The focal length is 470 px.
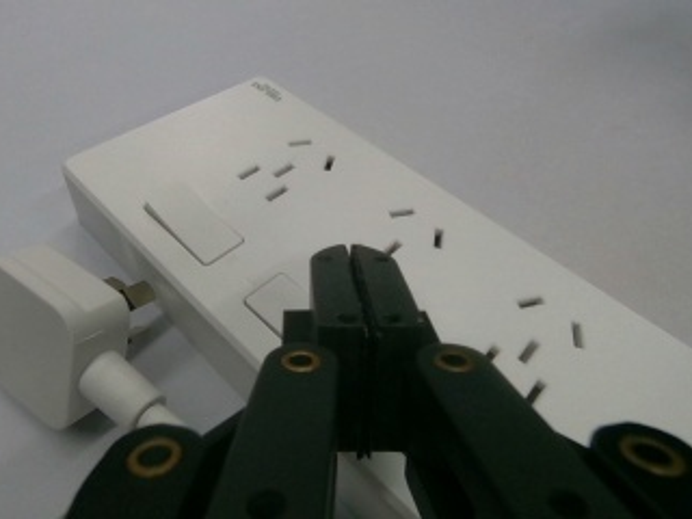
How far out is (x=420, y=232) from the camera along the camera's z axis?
13.9 centimetres

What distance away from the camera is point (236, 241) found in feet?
0.41

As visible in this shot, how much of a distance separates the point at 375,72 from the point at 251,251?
154mm

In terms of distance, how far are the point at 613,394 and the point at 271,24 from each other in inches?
9.50

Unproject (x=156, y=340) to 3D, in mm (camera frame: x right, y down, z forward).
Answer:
(-54, 23, 129)

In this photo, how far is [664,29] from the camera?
332 mm

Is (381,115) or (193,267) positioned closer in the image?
(193,267)

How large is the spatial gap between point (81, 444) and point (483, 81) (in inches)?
9.50

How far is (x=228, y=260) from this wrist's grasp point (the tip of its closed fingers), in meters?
0.03

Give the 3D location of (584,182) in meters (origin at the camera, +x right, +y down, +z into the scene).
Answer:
(0.100, -0.032, 0.208)

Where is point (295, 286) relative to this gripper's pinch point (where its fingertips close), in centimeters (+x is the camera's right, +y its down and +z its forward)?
(-1.2, 0.0, 0.4)

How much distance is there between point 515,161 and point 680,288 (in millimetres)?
77

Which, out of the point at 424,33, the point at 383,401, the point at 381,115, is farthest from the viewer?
the point at 424,33

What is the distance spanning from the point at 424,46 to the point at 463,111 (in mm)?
63

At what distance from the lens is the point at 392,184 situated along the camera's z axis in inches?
5.94

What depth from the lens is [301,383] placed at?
0.07m

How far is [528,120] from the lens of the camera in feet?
0.77

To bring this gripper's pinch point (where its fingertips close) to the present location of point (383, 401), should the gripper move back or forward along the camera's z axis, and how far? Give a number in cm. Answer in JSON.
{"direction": "back", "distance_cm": 3.5}

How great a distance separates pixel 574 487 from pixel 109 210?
12.3 centimetres

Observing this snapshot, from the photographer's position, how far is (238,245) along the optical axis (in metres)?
0.12

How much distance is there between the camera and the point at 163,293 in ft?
0.41

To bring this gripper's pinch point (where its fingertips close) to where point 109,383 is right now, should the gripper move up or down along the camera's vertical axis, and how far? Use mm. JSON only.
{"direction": "down", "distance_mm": 20}

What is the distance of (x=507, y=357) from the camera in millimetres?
117

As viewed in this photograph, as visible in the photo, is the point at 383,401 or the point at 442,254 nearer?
the point at 383,401

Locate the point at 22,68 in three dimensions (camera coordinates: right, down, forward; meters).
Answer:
(-0.149, -0.089, 0.200)

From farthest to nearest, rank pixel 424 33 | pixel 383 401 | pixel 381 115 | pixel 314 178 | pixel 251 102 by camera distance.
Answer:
pixel 424 33, pixel 381 115, pixel 251 102, pixel 314 178, pixel 383 401

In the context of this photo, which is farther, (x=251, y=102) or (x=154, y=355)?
(x=251, y=102)
